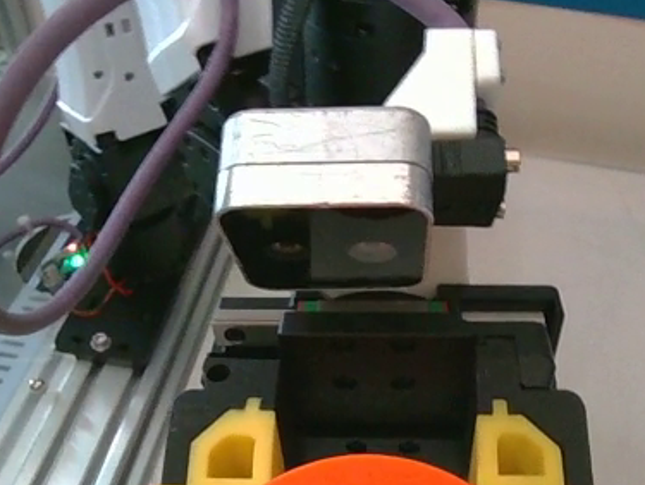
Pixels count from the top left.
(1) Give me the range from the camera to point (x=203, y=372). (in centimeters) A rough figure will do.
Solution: 17 centimeters
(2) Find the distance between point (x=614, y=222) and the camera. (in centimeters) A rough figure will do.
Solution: 63 centimeters
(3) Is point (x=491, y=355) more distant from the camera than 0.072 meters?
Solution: yes
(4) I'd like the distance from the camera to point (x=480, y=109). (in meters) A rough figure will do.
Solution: 0.15 meters
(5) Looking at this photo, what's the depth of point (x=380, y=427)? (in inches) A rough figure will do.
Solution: 7 inches
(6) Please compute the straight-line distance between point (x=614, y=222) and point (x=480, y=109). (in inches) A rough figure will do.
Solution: 21 inches
